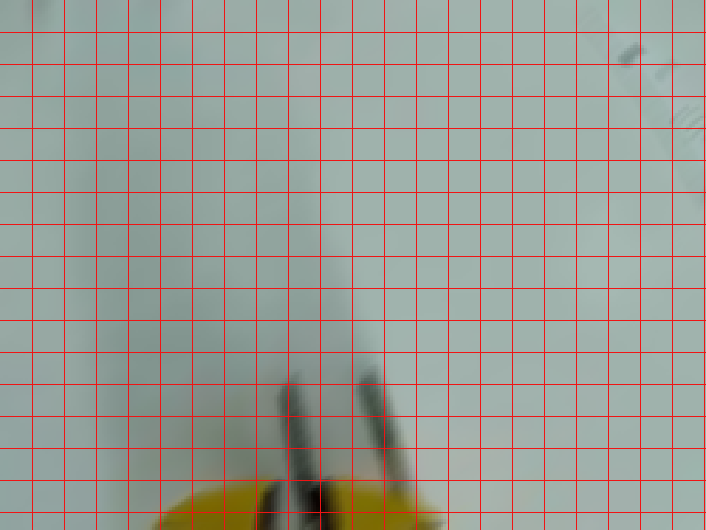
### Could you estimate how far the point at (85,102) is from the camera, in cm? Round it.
15cm.

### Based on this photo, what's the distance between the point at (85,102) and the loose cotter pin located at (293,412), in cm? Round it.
14cm.

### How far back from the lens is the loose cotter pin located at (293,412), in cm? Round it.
13cm.

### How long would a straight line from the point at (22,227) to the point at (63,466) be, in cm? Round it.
8cm.

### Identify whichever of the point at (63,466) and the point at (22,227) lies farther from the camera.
The point at (22,227).

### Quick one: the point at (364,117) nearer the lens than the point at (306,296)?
No.

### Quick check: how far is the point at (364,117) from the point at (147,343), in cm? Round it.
11cm.

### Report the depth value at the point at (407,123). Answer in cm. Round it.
17cm.

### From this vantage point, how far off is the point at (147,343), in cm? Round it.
13cm.

